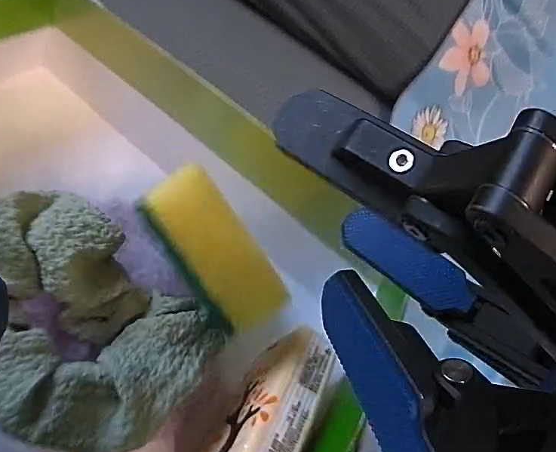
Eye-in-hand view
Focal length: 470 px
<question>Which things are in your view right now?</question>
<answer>A yellow and green sponge, crumpled green and purple cloth, a packet with a tree design, a white and green container, and blue flowered fabric.</answer>
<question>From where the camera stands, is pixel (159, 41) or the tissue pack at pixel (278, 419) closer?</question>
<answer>The tissue pack at pixel (278, 419)</answer>
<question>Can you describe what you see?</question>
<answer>My gripper is reaching over a white, green-rimmed container that holds a yellow and green sponge, crumpled green and purple cloths, and a packet with a tree design, with blue flowered fabric nearby.</answer>
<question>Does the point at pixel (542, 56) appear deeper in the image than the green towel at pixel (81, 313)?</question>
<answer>Yes</answer>
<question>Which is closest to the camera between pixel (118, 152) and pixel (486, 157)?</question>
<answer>Pixel (486, 157)</answer>
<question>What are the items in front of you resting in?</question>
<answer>A white container with a green rim</answer>
